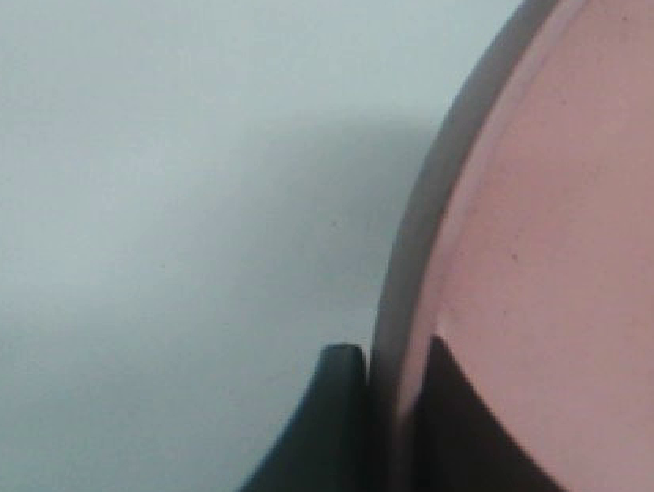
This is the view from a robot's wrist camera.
Depth-wise, point x=226, y=87 or point x=593, y=426: which comes first? Answer in JSON.
=> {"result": "point x=593, y=426"}
Work out how far point x=55, y=491 is from the camera's viewpoint. In millimeters, please. Answer in JSON.
=> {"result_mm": 279}
What's the z-distance of point x=76, y=136 from the camera? In millimeters, please. Answer in JSON.
=> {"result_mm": 263}
Distance of point x=182, y=191 from camera < 400 mm? Answer in JSON.
=> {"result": true}
is point x=144, y=139 closer than 400 mm to the camera
Answer in JSON.
=> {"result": true}
Give me the depth of point x=167, y=458. In millimeters, please. Answer in JSON.
=> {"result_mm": 298}
